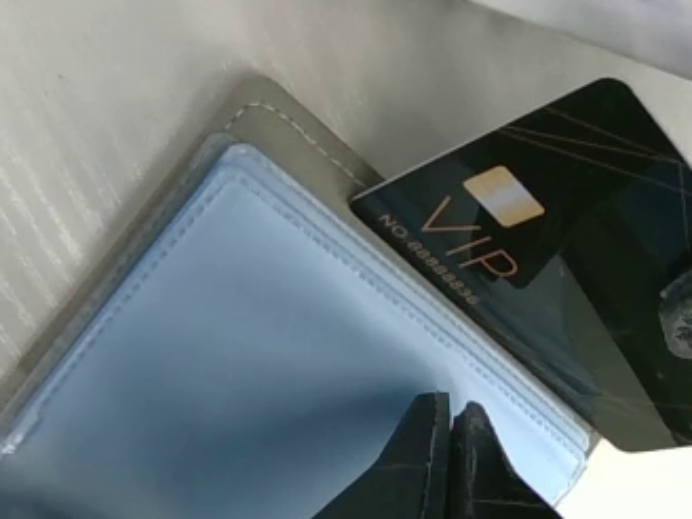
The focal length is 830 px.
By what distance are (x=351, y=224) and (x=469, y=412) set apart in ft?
0.122

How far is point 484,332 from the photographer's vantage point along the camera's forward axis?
5.99 inches

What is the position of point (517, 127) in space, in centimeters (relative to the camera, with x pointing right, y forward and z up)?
(2.4, 11.2, 1.8)

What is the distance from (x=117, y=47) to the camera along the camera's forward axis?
12.9cm

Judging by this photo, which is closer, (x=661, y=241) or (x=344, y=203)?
(x=661, y=241)

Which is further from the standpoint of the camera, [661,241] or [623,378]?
[623,378]

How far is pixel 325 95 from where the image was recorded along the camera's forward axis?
0.142 metres

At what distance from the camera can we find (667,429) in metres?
0.156

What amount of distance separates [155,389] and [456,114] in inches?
2.80

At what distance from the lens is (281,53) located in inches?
5.44

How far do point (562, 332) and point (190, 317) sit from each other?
0.064m

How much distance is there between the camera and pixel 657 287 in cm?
12.6

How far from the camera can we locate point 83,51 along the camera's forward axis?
0.127m

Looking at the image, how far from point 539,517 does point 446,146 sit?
0.080m

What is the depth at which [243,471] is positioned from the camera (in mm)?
136

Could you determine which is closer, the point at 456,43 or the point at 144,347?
the point at 144,347

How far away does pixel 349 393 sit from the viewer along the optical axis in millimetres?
141

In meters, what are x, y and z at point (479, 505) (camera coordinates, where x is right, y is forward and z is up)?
(0.015, 0.092, -0.028)

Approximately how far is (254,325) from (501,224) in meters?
0.042

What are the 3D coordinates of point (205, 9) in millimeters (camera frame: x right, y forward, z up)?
(-21, 133, 38)

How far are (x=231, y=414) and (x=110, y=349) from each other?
0.84 inches
